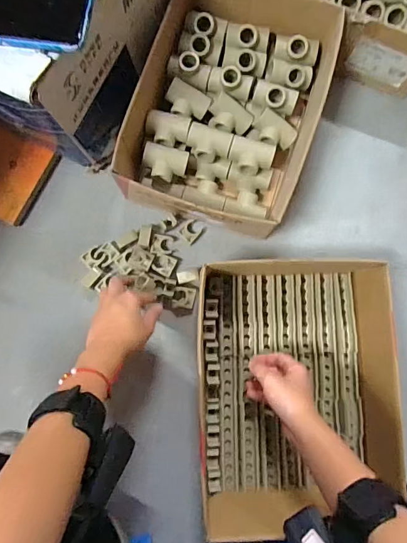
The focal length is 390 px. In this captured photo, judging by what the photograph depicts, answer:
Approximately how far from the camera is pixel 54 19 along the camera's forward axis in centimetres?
43.0

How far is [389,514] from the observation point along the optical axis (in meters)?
0.308

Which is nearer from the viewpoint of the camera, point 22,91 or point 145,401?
point 22,91

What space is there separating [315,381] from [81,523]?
340 mm

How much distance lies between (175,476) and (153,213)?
0.378m

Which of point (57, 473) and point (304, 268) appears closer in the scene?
point (57, 473)

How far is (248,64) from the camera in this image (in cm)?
52.1

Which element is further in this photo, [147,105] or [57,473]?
[147,105]

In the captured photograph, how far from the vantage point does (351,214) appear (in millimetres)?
592

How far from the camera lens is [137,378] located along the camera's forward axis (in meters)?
0.573

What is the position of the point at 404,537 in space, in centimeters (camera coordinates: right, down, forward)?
(14.8, 19.5, 29.3)

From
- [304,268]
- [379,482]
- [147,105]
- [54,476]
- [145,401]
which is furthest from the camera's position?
[145,401]

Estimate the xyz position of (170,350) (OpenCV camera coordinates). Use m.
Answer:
(-0.047, 0.114, 0.573)

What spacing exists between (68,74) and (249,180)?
26.1 centimetres

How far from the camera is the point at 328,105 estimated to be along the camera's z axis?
23.44 inches

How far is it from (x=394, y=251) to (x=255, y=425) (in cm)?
32.6

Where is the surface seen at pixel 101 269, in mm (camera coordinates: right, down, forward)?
(-147, -3, 569)

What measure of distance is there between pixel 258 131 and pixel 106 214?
0.256 meters

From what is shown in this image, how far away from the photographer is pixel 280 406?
41.8 centimetres

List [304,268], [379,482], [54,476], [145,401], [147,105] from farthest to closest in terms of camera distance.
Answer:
[145,401], [147,105], [304,268], [379,482], [54,476]

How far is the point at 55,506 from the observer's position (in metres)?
0.259

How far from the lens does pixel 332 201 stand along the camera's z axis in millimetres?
592

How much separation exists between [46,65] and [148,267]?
279mm
